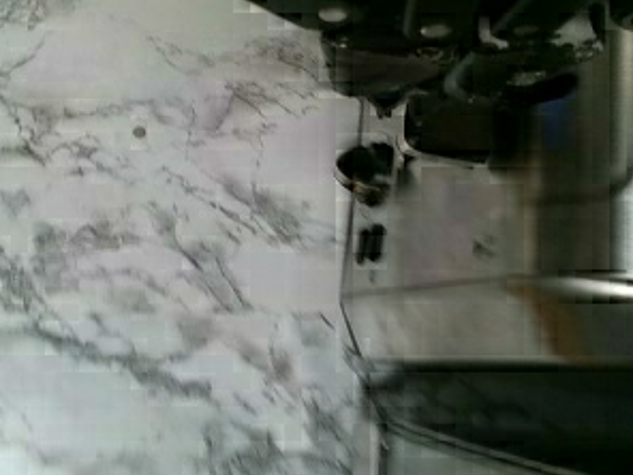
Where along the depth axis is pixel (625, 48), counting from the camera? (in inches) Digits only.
7.1
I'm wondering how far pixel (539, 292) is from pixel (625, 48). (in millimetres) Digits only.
69
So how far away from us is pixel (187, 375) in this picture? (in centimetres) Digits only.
30.7
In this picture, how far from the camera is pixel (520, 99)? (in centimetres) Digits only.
19.2
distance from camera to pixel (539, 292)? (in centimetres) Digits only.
18.2
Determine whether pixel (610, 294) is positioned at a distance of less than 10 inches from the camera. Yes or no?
yes
